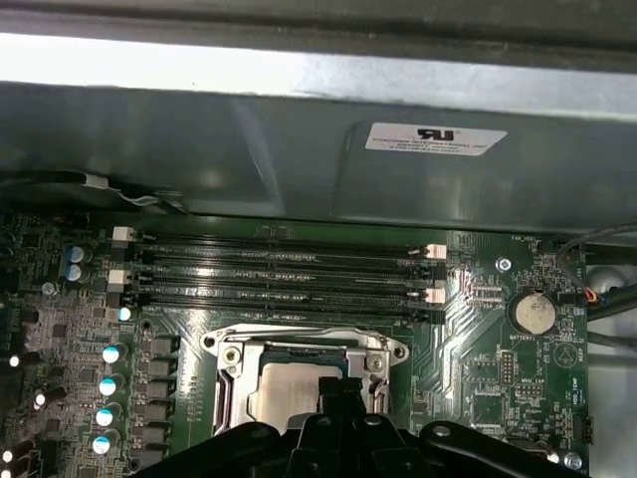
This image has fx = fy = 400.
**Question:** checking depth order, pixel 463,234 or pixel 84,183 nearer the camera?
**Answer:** pixel 84,183

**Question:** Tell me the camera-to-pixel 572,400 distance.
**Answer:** 195 millimetres

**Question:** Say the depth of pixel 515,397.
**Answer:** 194 millimetres

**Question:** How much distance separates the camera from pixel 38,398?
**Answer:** 179 millimetres

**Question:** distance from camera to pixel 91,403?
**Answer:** 190 millimetres

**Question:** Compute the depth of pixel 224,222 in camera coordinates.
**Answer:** 200 millimetres

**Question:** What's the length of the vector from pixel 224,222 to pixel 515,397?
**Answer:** 169 millimetres

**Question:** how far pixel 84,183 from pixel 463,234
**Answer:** 175 millimetres

